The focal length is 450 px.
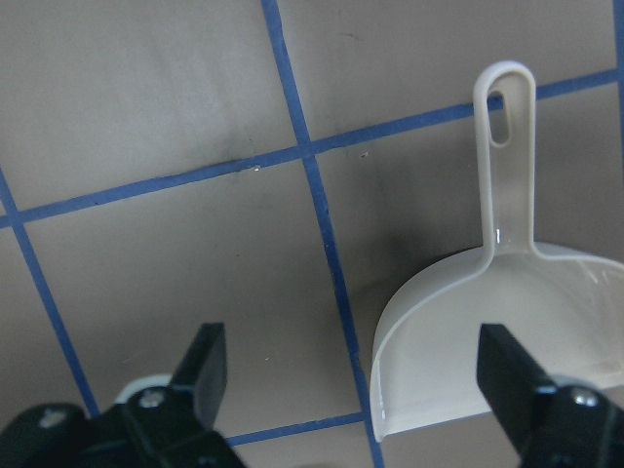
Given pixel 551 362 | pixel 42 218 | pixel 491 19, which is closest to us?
pixel 491 19

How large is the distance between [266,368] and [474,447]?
0.647ft

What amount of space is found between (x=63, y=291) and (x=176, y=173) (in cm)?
13.6

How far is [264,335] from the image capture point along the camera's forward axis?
1.216ft

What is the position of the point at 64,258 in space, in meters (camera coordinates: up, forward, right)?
(-0.021, 0.354, -0.198)

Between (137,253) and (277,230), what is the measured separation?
0.111 m

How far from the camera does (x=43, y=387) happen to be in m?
0.380

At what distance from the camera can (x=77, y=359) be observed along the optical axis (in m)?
0.375

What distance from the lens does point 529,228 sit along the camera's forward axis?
1.153 feet

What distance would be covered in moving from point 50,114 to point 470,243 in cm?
33.0

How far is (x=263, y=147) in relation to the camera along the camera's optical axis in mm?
334

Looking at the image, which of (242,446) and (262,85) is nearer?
(262,85)

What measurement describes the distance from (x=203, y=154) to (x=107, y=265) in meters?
0.118

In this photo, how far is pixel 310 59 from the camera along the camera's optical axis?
1.050ft

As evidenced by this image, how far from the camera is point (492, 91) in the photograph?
32.6 cm

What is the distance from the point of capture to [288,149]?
335 mm

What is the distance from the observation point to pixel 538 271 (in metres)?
0.361

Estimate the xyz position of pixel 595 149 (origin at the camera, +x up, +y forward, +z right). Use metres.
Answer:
(0.062, 0.337, 0.209)

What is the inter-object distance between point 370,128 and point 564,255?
18.6 cm

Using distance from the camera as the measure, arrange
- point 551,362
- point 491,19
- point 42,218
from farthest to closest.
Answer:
point 551,362 → point 42,218 → point 491,19

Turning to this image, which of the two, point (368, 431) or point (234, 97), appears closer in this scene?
point (234, 97)

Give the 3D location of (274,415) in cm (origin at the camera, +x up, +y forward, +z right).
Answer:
(-15.8, 38.8, -3.6)

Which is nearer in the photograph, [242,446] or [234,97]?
[234,97]
